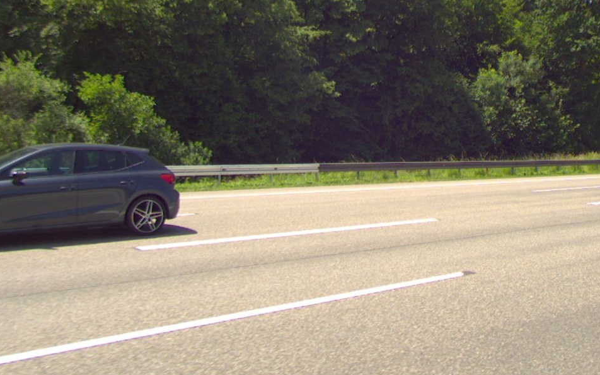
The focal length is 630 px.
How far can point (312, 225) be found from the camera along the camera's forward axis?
11398 millimetres

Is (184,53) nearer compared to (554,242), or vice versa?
(554,242)

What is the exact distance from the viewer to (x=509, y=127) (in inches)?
1779

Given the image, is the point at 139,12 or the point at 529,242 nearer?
the point at 529,242

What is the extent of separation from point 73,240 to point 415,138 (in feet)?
108

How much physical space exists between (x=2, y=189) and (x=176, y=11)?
2473 cm

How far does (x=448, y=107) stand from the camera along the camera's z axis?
1740 inches

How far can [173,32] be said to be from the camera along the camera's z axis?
30.2 m

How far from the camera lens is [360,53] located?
4022cm

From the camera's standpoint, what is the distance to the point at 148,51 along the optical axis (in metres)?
30.1

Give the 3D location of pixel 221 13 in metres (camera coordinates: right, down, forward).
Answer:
(-4.47, -9.67, 36.33)

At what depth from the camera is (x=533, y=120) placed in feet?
153

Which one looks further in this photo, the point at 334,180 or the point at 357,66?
the point at 357,66

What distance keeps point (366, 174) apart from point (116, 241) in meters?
19.7

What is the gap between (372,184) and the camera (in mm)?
23046

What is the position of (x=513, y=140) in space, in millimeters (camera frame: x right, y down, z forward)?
(16638, -3512, 47180)

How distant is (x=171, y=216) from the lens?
1059 cm

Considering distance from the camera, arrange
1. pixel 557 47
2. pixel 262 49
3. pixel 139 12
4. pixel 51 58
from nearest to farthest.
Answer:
pixel 51 58, pixel 139 12, pixel 262 49, pixel 557 47

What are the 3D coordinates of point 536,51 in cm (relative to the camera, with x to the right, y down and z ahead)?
(2126, -1170, 5374)

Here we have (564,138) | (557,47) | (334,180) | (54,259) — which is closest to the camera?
(54,259)

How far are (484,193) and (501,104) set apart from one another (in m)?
29.6

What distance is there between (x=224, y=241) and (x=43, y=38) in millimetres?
20248

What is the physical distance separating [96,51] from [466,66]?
31713mm
